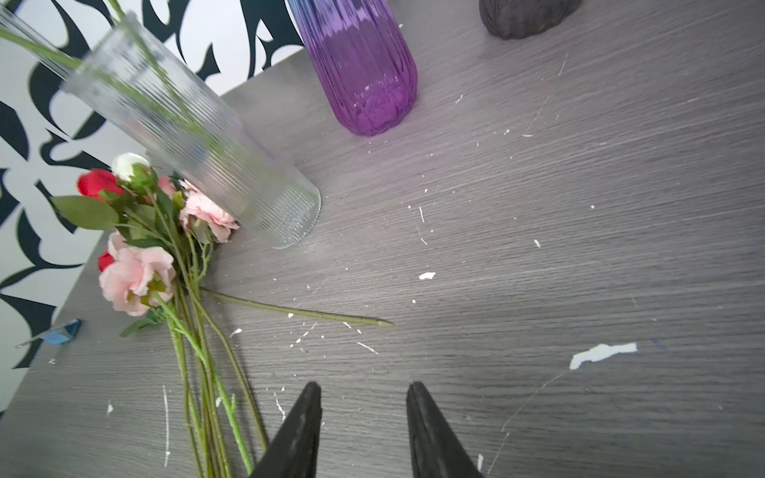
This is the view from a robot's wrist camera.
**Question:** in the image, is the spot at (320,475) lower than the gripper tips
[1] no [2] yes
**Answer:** 2

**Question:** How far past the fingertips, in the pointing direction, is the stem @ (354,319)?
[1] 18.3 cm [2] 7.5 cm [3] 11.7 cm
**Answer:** 3

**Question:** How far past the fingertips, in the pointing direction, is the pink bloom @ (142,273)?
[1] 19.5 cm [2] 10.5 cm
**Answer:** 1

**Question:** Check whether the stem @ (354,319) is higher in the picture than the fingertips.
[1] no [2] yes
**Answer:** 2

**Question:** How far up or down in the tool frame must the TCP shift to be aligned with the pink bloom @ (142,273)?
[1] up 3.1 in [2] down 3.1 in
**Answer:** 2

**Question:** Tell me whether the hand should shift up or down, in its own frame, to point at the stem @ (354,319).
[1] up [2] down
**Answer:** 2

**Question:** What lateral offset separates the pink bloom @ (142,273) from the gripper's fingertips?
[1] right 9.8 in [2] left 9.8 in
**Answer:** 2

